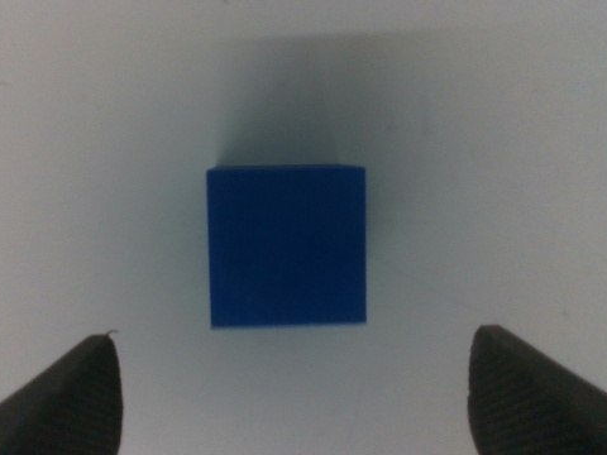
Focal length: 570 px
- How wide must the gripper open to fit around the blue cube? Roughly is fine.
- 5 centimeters
